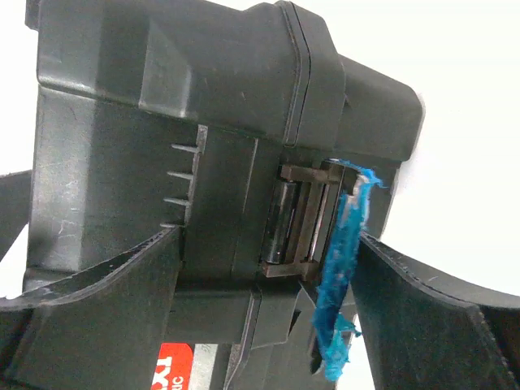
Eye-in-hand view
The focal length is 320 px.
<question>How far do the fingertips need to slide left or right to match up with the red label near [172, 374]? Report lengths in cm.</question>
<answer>Left: 5.0 centimeters.</answer>
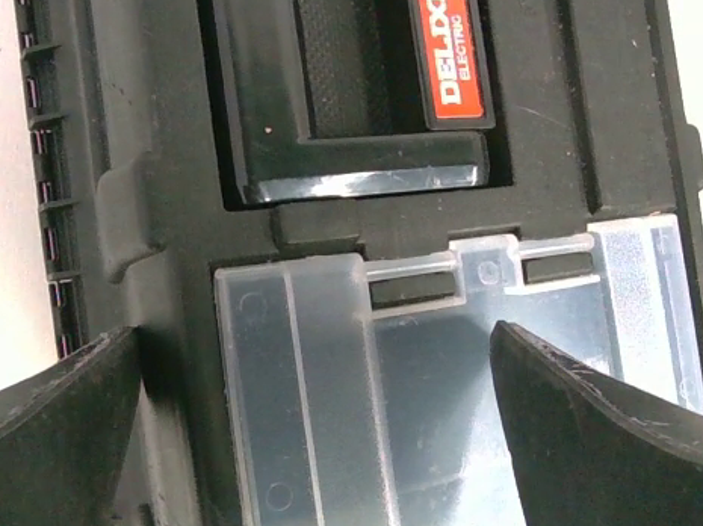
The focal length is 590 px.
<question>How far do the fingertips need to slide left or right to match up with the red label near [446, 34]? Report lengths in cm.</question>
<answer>Right: 4.1 centimeters.</answer>
